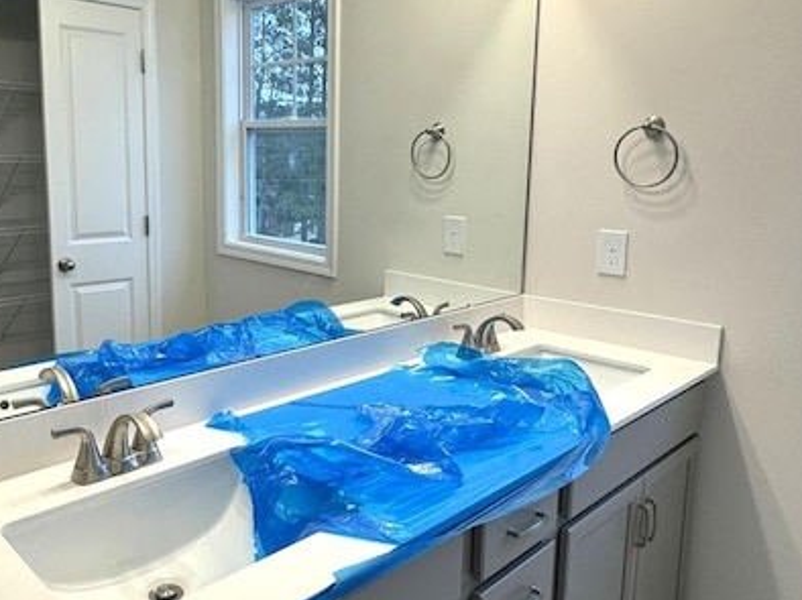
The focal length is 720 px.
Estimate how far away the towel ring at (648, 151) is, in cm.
192.5
